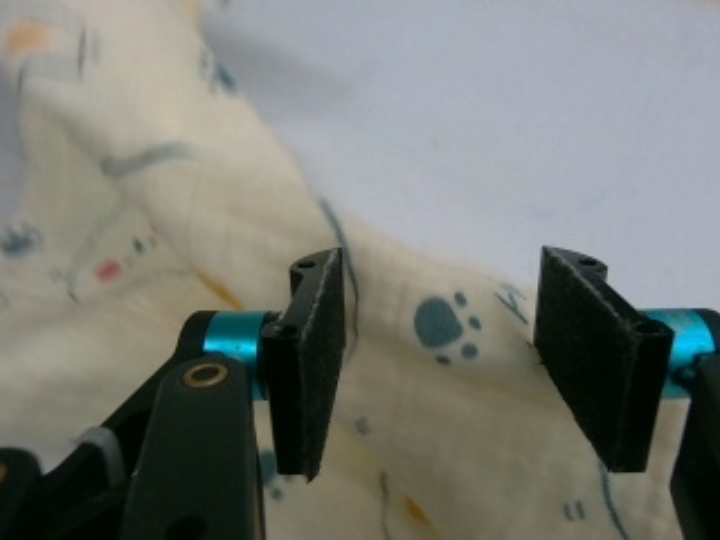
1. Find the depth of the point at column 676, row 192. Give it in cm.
I'd say 19 centimeters.
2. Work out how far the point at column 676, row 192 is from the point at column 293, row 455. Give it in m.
Close to 0.19 meters.
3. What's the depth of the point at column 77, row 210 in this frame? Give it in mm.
I'd say 196 millimeters.
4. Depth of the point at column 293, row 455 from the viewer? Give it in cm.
8 centimeters or so.
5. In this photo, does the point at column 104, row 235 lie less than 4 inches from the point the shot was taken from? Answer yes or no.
No
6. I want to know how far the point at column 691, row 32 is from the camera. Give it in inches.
I'd say 10 inches.
